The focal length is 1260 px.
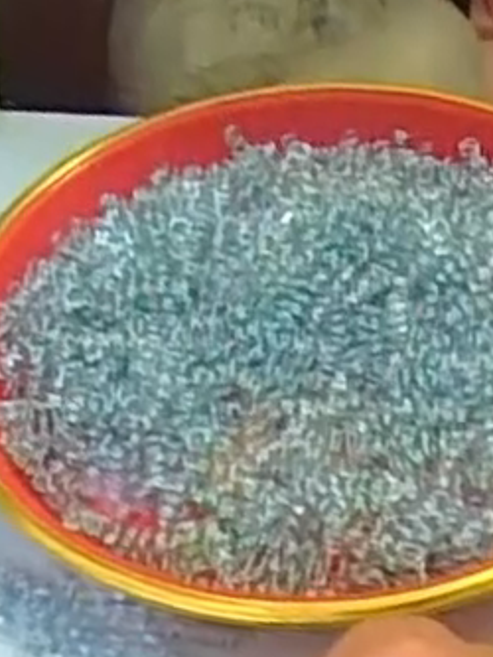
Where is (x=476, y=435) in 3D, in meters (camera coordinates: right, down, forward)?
(0.063, 0.029, 0.345)

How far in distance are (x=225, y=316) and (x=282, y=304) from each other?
1.7 cm

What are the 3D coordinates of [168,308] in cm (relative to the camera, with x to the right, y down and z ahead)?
(-2.3, -0.6, 37.6)

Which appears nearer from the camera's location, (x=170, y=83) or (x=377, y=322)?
(x=377, y=322)

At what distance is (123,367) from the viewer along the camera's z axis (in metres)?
0.366

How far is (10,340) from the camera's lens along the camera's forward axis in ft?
1.273

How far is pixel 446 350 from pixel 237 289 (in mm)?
66

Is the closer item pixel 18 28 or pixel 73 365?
pixel 73 365

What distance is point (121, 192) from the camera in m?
0.414

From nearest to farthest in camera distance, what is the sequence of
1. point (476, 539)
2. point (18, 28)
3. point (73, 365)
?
point (476, 539) < point (73, 365) < point (18, 28)

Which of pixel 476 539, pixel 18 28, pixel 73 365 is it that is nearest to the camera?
pixel 476 539

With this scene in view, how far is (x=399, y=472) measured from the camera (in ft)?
1.111

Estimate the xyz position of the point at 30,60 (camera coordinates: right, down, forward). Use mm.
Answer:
(-264, -330, 1576)

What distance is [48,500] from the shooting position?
0.355 metres

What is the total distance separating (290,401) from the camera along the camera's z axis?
363 mm

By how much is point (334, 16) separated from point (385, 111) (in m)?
1.148

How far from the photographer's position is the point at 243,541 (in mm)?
333

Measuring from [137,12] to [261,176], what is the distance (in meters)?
1.202

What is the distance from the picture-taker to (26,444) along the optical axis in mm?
362

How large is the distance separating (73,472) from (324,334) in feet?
0.271

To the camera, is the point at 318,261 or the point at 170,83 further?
the point at 170,83

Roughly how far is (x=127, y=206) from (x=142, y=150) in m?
0.033

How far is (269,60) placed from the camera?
4.693ft
